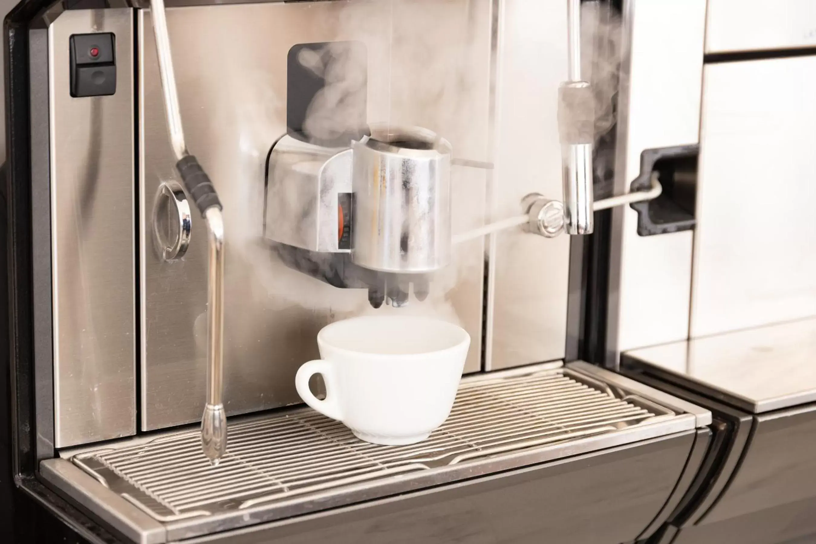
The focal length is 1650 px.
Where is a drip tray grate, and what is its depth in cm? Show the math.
Location: (357, 461)
Opposite edges: (84, 470), (671, 413)
Apparent span = sqrt((671 - 84)^2 + (470 - 413)^2) = 590 px
True span: about 38.0 cm
Depth = focal length * true span / apparent span = 1650 * 38.0 / 590 = 106.3 cm
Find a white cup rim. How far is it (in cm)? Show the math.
Location: (392, 317)
Opposite edges: (317, 335), (469, 337)
Apparent span = sqrt((469 - 317)^2 + (337 - 335)^2) = 152 px
True span: about 9.9 cm
Depth = focal length * true span / apparent span = 1650 * 9.9 / 152 = 107.5 cm
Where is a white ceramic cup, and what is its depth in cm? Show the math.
Location: (388, 375)
Opposite edges: (294, 383), (463, 367)
Apparent span = sqrt((463 - 294)^2 + (383 - 367)^2) = 170 px
True span: about 10.7 cm
Depth = focal length * true span / apparent span = 1650 * 10.7 / 170 = 103.9 cm
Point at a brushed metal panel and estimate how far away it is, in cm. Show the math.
Location: (94, 240)
Opposite edges: (90, 12), (94, 439)
Apparent span = sqrt((94 - 90)^2 + (439 - 12)^2) = 427 px
True span: about 27.0 cm
Depth = focal length * true span / apparent span = 1650 * 27.0 / 427 = 104.3 cm
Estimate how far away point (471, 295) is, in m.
1.196
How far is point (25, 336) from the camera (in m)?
1.033
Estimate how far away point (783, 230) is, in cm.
133.3
